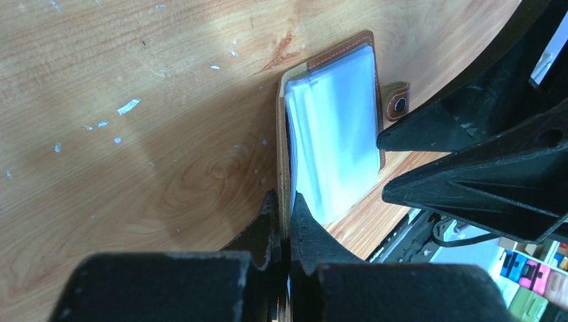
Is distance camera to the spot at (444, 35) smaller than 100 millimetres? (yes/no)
no
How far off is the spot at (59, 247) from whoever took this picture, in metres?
approx. 0.105 metres
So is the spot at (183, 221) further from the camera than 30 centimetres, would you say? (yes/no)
no
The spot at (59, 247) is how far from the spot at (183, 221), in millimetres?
approx. 46 millimetres
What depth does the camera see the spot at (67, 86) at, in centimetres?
approx. 9.4 centimetres
